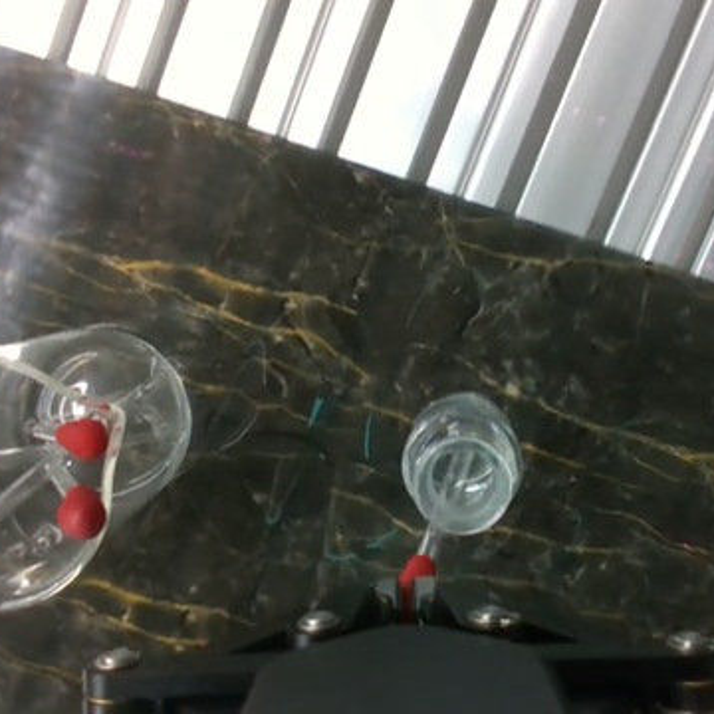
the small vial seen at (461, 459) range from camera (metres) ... 0.314
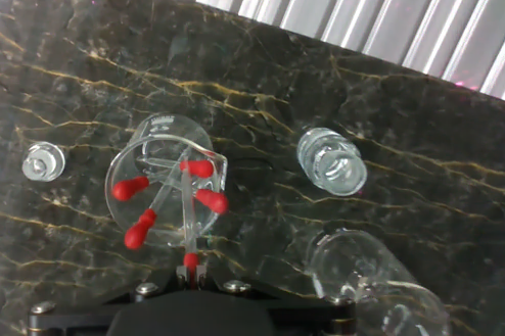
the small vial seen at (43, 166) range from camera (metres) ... 0.426
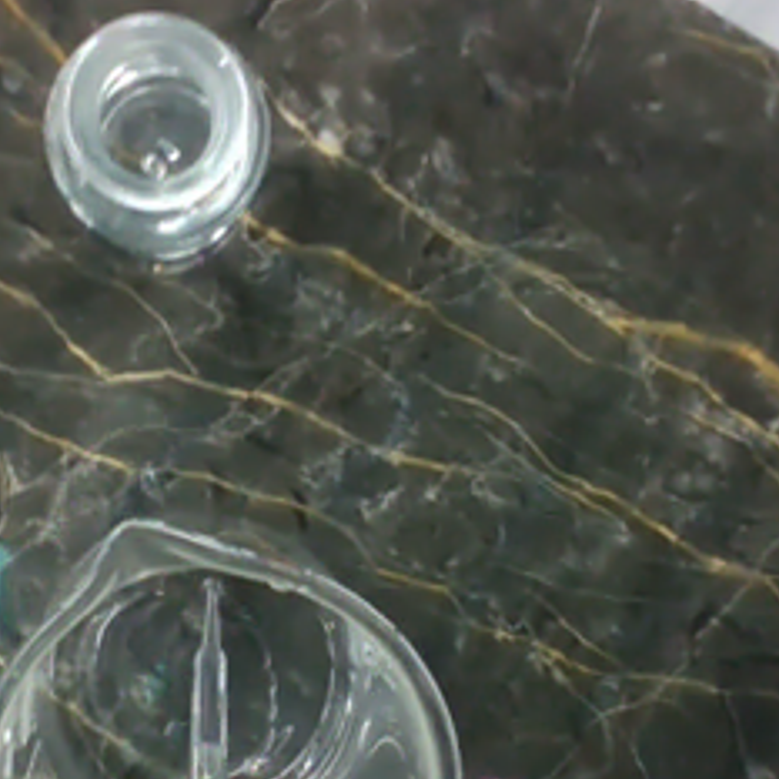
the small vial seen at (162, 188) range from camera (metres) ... 0.287
